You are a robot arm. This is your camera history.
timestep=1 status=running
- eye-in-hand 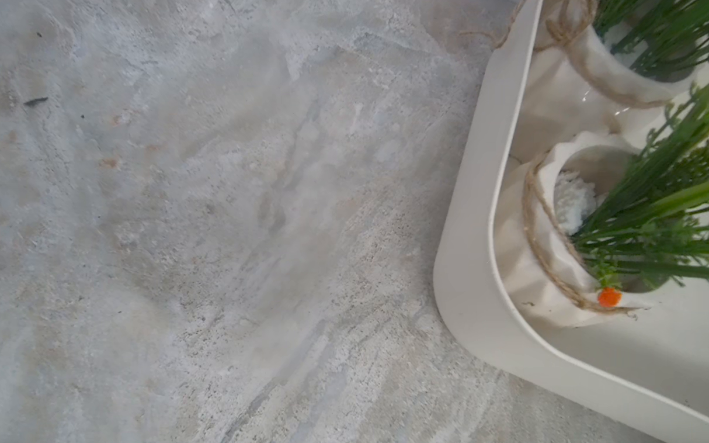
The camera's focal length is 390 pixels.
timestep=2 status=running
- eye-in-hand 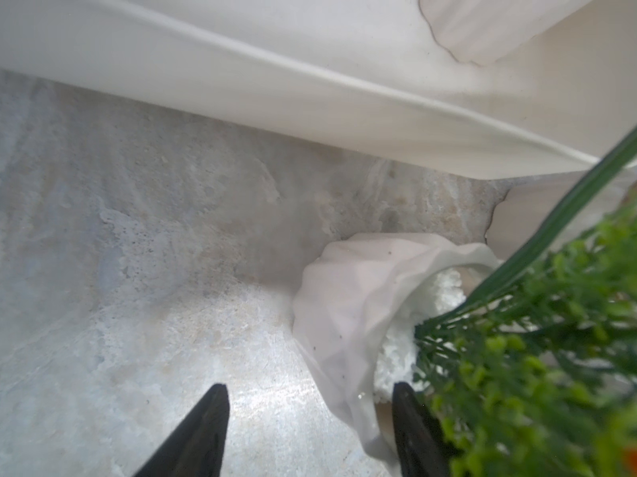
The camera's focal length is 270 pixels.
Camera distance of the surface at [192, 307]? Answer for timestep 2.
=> Estimated at 14.1 centimetres.
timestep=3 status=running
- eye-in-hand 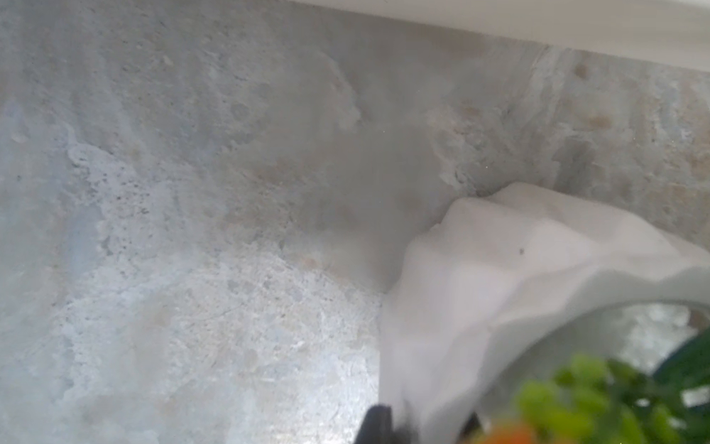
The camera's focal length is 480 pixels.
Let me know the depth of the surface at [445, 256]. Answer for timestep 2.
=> Its depth is about 9.3 centimetres.
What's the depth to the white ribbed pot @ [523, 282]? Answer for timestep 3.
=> I'd say 8.9 centimetres.
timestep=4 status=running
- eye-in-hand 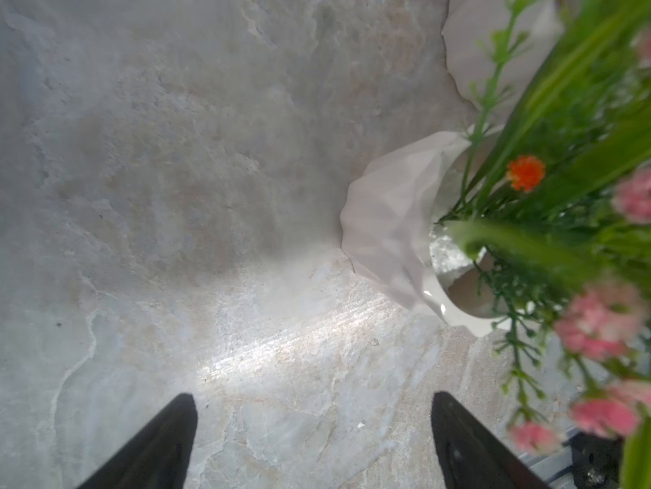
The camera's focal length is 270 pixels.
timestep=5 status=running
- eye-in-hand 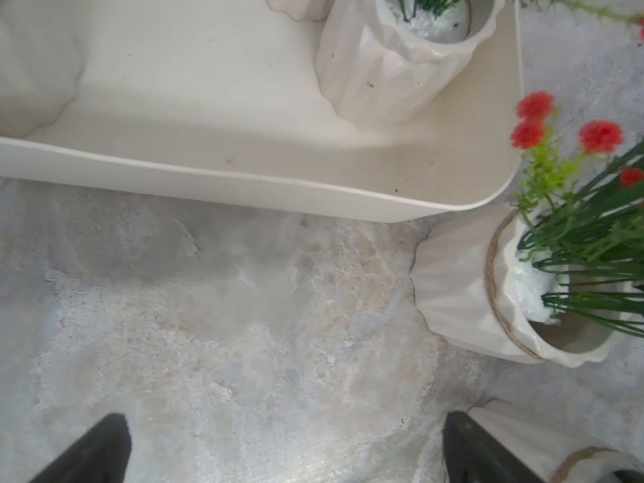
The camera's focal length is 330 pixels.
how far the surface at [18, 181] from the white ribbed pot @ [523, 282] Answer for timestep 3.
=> About 15.0 centimetres apart.
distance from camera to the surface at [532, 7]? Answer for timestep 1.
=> Looks like 25.3 centimetres.
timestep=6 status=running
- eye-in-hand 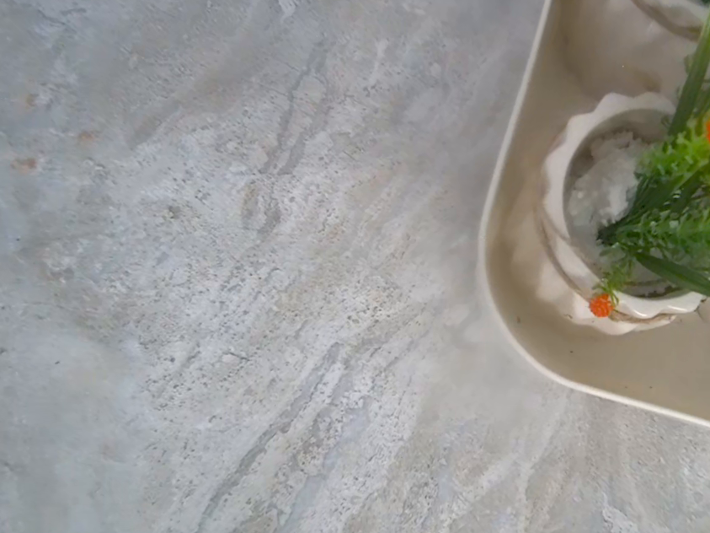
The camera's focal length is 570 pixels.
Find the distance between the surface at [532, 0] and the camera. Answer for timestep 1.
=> The surface at [532, 0] sits about 25.7 centimetres away.
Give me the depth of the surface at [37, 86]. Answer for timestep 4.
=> 13.2 centimetres from the camera.
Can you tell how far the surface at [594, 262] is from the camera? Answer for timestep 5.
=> Approximately 17.3 centimetres.
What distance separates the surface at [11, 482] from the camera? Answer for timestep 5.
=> 16.0 centimetres.
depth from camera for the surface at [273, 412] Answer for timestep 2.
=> Close to 15.7 centimetres.
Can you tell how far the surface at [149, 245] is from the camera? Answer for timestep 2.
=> Approximately 13.3 centimetres.
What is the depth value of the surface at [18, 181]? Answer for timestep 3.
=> About 15.8 centimetres.
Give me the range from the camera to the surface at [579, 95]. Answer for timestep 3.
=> 14.9 centimetres from the camera.
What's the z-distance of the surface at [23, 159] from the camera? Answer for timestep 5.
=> The surface at [23, 159] sits about 13.0 centimetres away.
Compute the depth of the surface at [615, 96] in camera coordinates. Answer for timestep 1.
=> About 24.7 centimetres from the camera.
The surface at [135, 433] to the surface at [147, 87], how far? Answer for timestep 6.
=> Close to 14.8 centimetres.
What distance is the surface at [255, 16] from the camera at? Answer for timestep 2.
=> Maybe 14.3 centimetres.
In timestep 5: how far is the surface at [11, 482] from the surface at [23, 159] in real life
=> Best guess: 16.6 centimetres.
